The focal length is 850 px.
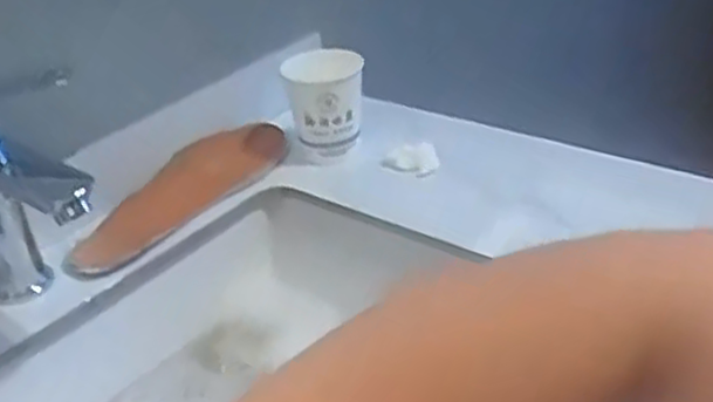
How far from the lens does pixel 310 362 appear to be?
30.2 cm

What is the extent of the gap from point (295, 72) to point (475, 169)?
0.178 m

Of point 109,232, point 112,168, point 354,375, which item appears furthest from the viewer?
point 112,168

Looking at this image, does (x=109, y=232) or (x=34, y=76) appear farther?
(x=34, y=76)

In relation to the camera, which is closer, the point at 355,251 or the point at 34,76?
the point at 355,251

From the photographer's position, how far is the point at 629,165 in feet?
2.361

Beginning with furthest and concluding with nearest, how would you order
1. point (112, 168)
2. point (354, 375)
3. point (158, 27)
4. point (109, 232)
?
point (158, 27) → point (112, 168) → point (109, 232) → point (354, 375)

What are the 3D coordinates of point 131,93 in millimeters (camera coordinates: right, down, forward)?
(-265, -127, 982)

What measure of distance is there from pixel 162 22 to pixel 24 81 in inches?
7.38

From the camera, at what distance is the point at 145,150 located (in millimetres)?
797

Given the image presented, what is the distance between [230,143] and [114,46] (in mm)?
260

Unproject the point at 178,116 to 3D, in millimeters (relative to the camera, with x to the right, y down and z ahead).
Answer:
(-171, -81, 801)

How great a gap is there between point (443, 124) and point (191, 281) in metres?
0.287

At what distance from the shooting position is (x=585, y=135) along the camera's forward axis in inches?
78.91

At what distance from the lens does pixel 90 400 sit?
0.703m

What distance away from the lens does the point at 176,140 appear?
0.809 meters

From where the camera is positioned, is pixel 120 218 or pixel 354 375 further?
pixel 120 218

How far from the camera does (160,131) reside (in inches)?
31.56

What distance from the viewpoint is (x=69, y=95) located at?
0.982 meters

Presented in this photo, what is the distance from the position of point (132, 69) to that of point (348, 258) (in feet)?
1.313

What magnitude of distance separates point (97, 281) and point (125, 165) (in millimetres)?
188

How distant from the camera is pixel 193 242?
725mm

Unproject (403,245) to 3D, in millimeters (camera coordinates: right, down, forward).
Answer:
(36, 35, 670)
